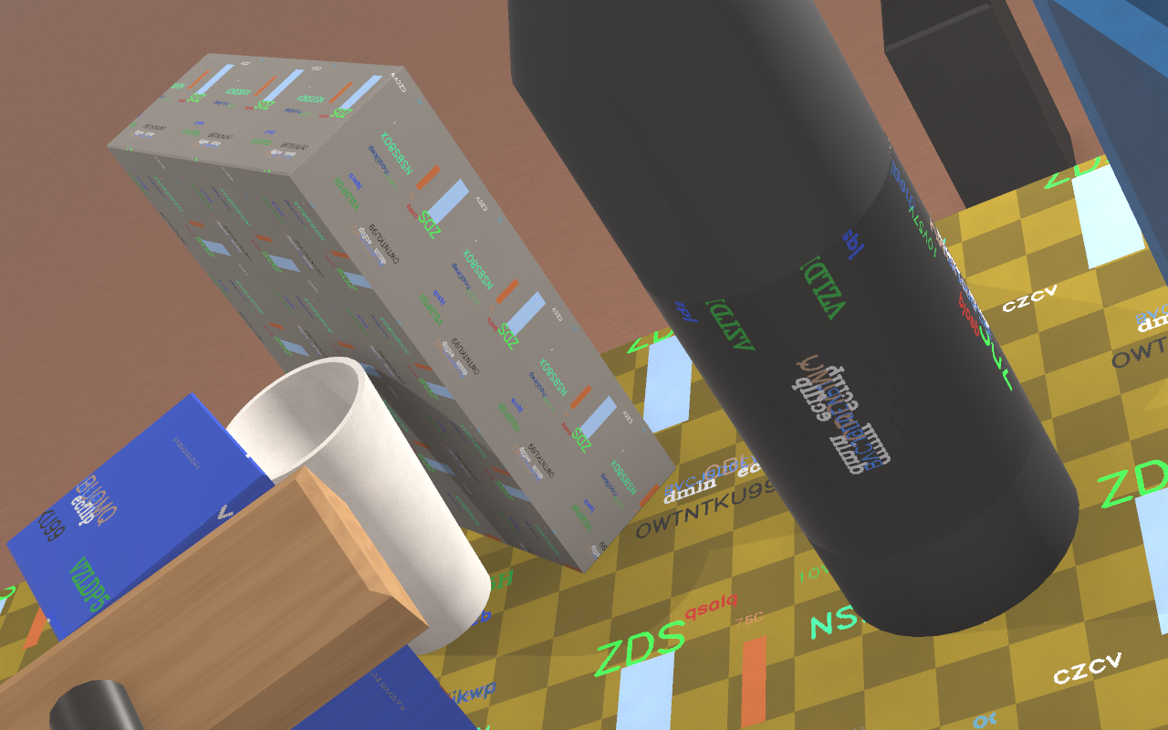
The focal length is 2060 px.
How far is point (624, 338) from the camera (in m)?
2.554
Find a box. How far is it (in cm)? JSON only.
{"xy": [399, 287], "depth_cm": 73.7}
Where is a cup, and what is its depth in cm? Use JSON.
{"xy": [370, 485], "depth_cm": 77.4}
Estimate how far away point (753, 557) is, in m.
0.765
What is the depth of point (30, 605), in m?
1.022
